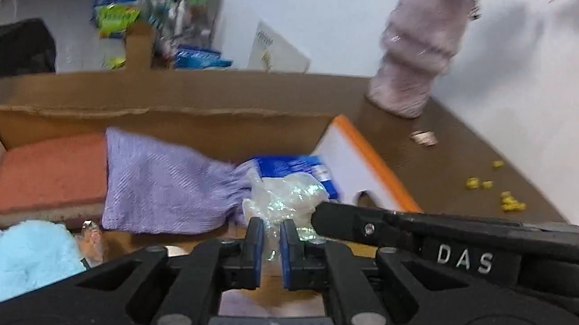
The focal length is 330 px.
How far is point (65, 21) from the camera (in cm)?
244.3
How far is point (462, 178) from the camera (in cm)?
44.1
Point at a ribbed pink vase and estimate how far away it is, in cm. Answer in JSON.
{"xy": [426, 26], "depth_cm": 45.7}
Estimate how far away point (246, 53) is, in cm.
156.1
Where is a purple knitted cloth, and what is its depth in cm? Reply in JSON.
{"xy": [164, 187], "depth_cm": 22.4}
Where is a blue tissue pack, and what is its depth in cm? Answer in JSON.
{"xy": [305, 161], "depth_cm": 31.7}
